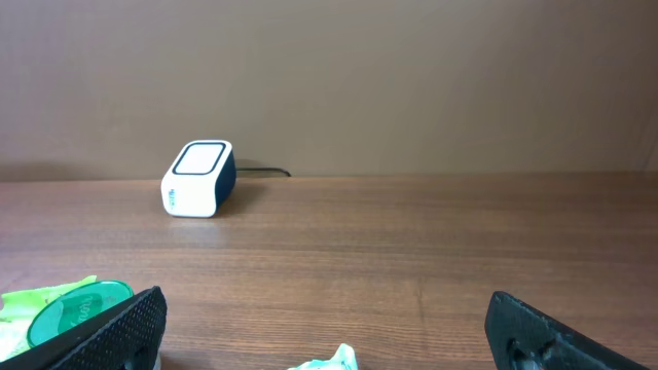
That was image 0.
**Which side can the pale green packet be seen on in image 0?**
Left

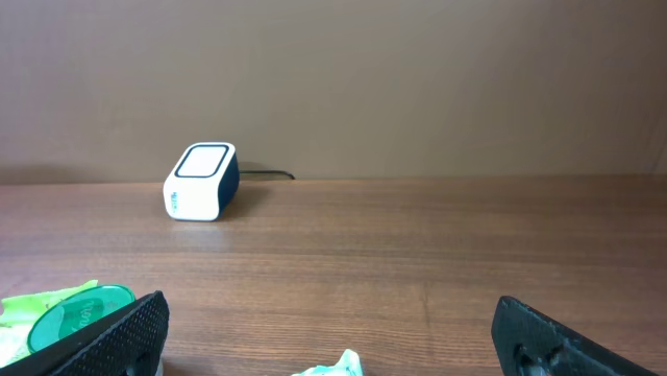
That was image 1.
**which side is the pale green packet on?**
Left

